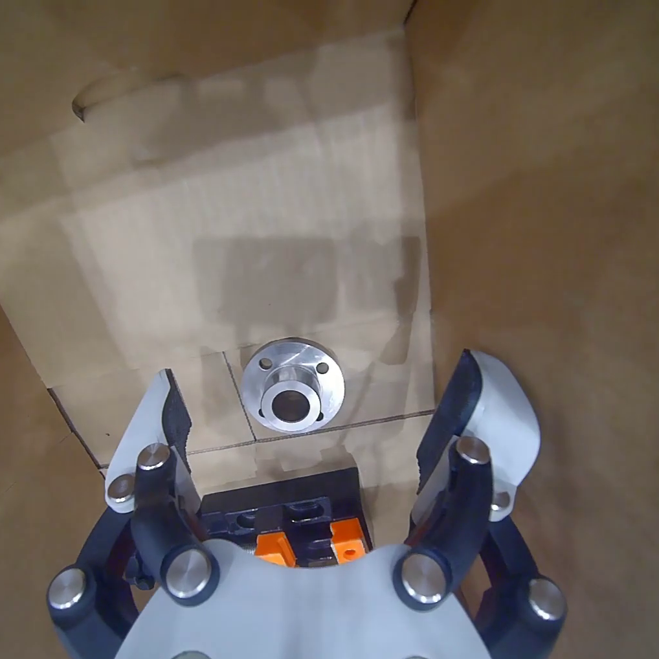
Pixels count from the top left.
- would the round metal flange at (292, 380) be more than 10 cm across
A) Yes
B) No
- B
